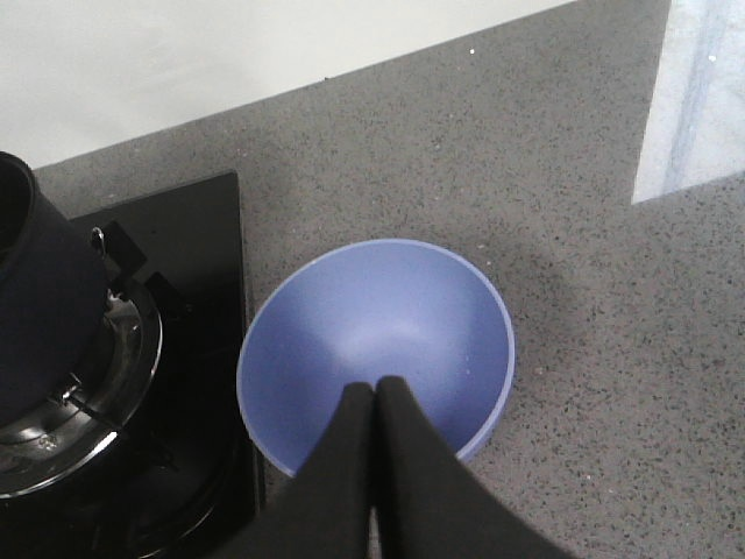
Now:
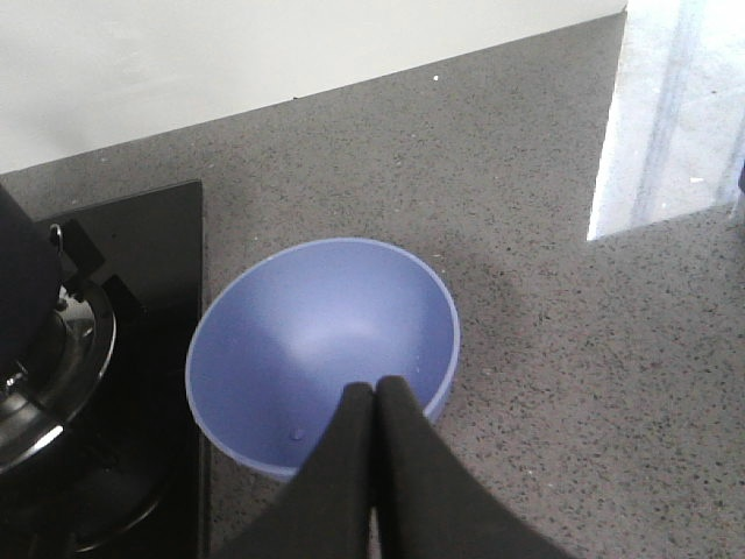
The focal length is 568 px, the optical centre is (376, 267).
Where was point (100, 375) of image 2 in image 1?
[150, 378]
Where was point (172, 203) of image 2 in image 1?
[209, 195]
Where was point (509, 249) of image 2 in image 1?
[557, 238]
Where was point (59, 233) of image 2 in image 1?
[101, 236]
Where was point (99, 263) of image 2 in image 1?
[141, 262]
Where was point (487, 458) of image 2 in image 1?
[543, 462]
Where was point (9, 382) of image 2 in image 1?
[65, 395]
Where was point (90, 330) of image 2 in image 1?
[135, 327]
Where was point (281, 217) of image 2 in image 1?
[318, 208]
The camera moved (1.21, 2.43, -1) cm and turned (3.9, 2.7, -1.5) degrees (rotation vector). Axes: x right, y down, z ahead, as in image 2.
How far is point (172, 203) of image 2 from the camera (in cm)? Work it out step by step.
In image 1: (209, 195)
Lens distortion: small
Corrected for the turn = (209, 195) rotated by (-3.9, -2.7, 1.5) degrees = (182, 229)
Disparity in y = 229 - 203 = 26 px
Pixels from centre = 229 - 267 = -38 px
Depth = (focal length × move down - pixels from centre × move ahead) / disparity = (568 × 2.43 - (-38) × (-1)) / 26 = (1380.24 - 38) / 26 = 1342.24 / 26 = 51.6 cm
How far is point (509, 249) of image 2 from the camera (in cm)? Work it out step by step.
In image 1: (557, 238)
Lens distortion: small
Corrected for the turn = (557, 238) rotated by (-3.9, -2.7, 1.5) degrees = (528, 281)
Disparity in y = 281 - 249 = 32 px
Pixels from centre = 281 - 267 = 14 px
Depth = (focal length × move down - pixels from centre × move ahead) / disparity = (568 × 2.43 - 14 × (-1)) / 32 = (1380.24 - (-14)) / 32 = 1394.24 / 32 = 43.6 cm
